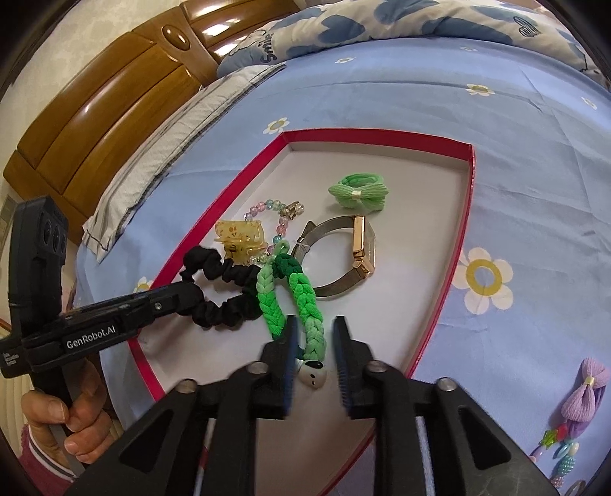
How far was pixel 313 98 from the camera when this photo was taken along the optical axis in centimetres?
32.9

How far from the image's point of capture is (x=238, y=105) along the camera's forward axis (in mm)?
487

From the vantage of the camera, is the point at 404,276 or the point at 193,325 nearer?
the point at 404,276

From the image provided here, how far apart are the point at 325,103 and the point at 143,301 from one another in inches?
13.77

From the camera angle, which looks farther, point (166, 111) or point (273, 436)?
point (166, 111)

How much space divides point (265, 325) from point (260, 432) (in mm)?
75

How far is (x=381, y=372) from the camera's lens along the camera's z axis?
2.86 inches

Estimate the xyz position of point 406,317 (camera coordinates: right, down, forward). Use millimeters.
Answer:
(55, 32, 126)

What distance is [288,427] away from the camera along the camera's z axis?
0.114 metres

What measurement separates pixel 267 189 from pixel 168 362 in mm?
198

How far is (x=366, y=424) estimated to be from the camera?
0.101 metres

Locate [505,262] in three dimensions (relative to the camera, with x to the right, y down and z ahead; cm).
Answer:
(12.7, 0.0, 11.5)

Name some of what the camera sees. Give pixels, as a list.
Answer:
- green braided bracelet (302, 298)
- purple bow hair tie (586, 397)

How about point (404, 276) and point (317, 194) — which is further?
point (317, 194)

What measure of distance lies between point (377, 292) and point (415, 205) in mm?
76

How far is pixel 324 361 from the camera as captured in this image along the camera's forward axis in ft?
0.418

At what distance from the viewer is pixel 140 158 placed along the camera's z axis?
0.422 meters

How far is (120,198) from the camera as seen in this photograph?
0.385 meters
